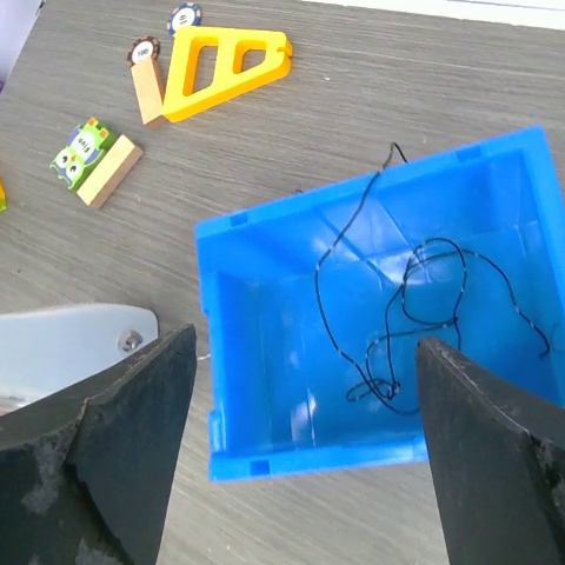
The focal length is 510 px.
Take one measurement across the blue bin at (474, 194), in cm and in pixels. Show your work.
Real size ≈ 14.4 cm
Edge pixels: (375, 183), (419, 460)
Size in the image = √((419 - 375)² + (460 - 183)²) = 280 px
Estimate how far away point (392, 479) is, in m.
0.347
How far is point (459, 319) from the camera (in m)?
0.352
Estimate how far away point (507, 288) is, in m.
0.344
